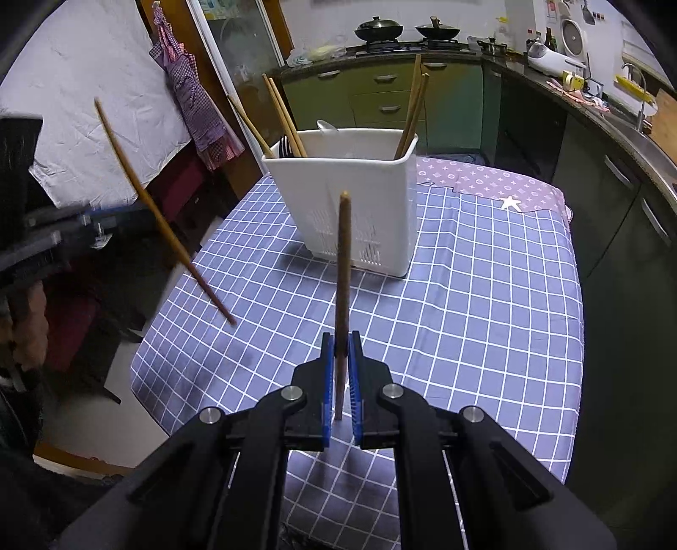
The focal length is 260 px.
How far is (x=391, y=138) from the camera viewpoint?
0.705ft

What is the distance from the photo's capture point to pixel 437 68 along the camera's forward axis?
108.2 centimetres

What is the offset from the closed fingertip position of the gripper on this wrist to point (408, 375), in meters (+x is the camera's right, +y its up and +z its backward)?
(0.070, -0.058, -0.108)

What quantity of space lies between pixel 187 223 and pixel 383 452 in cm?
154.9

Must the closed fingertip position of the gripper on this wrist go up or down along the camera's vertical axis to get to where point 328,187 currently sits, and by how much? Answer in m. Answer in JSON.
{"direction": "up", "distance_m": 0.120}

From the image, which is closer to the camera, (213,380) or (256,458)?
(256,458)

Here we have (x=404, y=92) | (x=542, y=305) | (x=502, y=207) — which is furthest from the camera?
(x=404, y=92)

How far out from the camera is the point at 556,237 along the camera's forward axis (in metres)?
0.274

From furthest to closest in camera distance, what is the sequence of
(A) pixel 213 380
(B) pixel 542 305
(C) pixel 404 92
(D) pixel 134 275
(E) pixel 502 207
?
1. (D) pixel 134 275
2. (C) pixel 404 92
3. (E) pixel 502 207
4. (A) pixel 213 380
5. (B) pixel 542 305

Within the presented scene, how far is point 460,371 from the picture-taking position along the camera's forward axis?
0.741 feet

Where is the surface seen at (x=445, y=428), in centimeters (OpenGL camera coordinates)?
(3.4, -4.6, -6.6)

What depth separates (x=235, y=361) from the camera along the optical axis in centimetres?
28.9

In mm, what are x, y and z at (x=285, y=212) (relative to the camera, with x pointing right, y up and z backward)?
(-86, 115, -432)

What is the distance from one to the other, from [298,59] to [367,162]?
1830mm

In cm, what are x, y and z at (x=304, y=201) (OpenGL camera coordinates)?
(-3.2, 8.0, -25.9)

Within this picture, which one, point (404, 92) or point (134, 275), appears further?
point (134, 275)

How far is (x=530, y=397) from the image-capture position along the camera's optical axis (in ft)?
0.611

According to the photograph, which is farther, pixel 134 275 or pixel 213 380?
pixel 134 275

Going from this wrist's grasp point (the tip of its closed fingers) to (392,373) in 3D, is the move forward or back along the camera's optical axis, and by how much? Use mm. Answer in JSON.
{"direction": "forward", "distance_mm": 113}

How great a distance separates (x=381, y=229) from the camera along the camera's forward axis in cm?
24.6

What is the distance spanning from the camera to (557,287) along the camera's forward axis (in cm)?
23.9

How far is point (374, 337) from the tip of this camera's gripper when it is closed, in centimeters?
14.9

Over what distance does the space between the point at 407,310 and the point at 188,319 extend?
0.308 meters

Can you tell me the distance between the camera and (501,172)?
1.238ft

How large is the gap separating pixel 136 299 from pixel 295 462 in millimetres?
1762

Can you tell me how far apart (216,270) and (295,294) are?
15.9 centimetres

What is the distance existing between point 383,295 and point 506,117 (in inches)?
54.52
